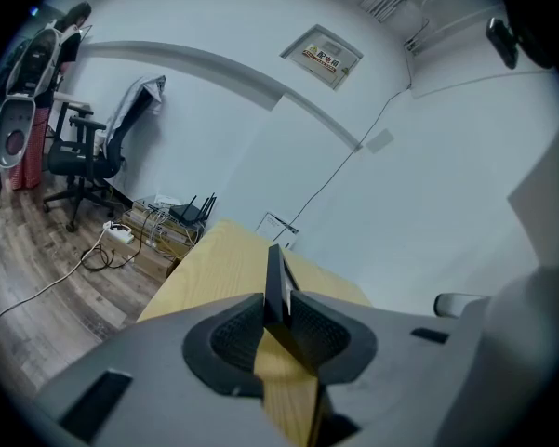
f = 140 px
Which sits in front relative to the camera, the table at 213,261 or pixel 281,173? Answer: table at 213,261
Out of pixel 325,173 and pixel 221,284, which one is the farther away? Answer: pixel 325,173
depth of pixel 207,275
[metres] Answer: 0.194
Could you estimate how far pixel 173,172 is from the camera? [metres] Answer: 0.882
